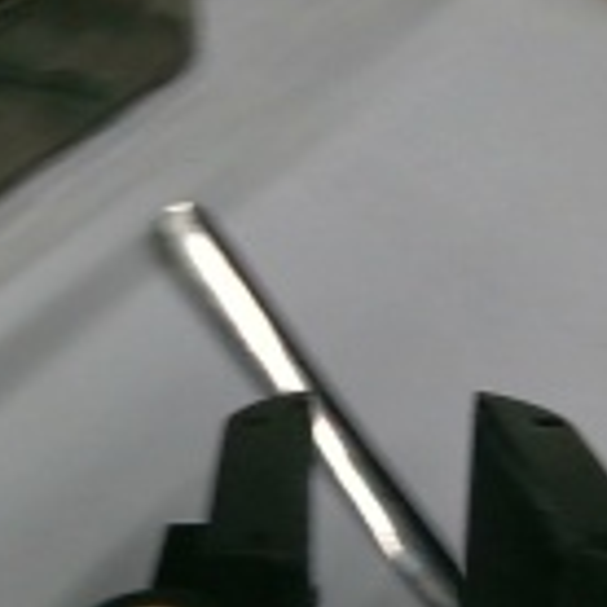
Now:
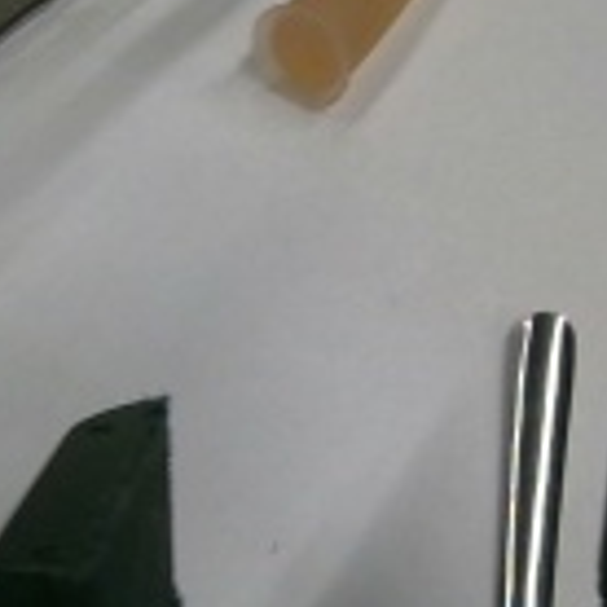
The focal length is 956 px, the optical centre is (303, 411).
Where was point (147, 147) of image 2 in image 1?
[480, 28]
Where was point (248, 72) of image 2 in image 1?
out of view
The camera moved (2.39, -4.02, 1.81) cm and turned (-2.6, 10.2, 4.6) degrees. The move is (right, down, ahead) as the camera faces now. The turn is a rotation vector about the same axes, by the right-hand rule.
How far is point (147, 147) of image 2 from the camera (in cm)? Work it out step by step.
Match in image 1: (480, 28)
Lens distortion: small
With the camera's turn undone = (480, 28) rotated by (2.6, -10.2, -4.6) degrees = (277, -24)
Parallax in y = -24 - 147 = -171 px
Pixels from centre = -24 - 411 = -435 px
Depth = (focal length × move down - pixels from centre × move ahead) / parallax = (956 × (-4.02) - (-435) × 1.81) / (-171) = (-3843.12 - (-787.35)) / (-171) = -3055.77 / (-171) = 17.9 cm
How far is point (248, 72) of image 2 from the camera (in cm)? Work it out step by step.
Match in image 1: out of view, so can't triangulate
Depth by eye ≈ 18.9 cm
